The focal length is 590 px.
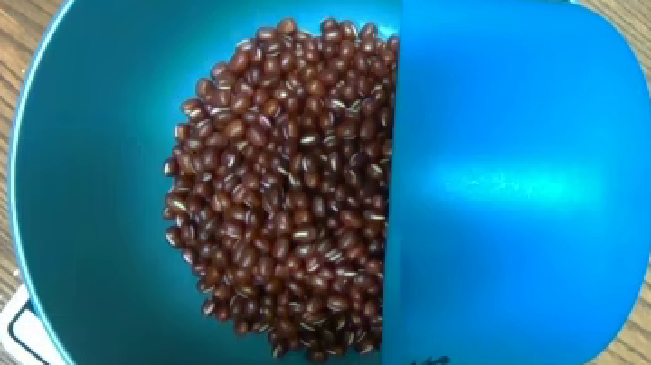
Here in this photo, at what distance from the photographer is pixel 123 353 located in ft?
0.581

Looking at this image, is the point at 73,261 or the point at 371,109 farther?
the point at 371,109

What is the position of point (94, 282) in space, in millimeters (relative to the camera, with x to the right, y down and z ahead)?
(-67, 30, 182)

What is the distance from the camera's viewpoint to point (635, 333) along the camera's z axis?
0.248m

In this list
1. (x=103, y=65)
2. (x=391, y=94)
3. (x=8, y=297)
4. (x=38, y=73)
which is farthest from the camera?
(x=8, y=297)

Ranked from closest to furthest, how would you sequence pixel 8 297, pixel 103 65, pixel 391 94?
1. pixel 103 65
2. pixel 391 94
3. pixel 8 297

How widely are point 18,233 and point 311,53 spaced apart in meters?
0.107

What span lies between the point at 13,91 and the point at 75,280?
13.1 centimetres

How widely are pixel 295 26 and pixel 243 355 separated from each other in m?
0.118

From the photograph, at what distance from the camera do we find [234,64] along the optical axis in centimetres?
21.2

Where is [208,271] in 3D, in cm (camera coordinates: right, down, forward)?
(-4.0, 3.2, 21.4)

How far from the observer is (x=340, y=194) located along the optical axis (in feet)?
0.649

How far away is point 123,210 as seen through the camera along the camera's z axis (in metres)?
0.203

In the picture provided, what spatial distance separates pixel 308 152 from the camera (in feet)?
0.655

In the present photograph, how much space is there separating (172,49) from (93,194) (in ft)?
0.177

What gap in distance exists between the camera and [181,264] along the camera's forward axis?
214 mm

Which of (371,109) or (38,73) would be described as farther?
(371,109)

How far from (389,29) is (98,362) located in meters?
0.144

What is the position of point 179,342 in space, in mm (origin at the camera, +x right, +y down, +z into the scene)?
(-46, 52, 197)

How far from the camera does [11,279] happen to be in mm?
269

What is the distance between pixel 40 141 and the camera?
0.170 m

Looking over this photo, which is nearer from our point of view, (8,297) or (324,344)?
(324,344)

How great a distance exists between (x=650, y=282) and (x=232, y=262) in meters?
0.183
